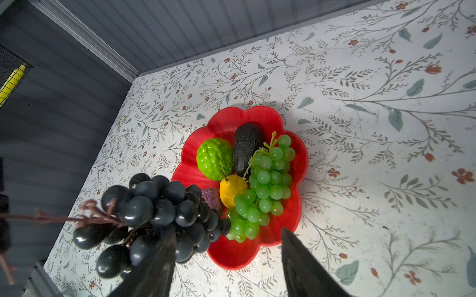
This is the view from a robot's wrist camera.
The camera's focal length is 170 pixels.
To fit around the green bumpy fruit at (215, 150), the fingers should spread 6.5 cm.
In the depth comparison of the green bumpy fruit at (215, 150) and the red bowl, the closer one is the red bowl.
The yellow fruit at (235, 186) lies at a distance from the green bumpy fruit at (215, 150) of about 6.8 cm.
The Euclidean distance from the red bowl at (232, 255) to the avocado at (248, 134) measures 17.4 cm.
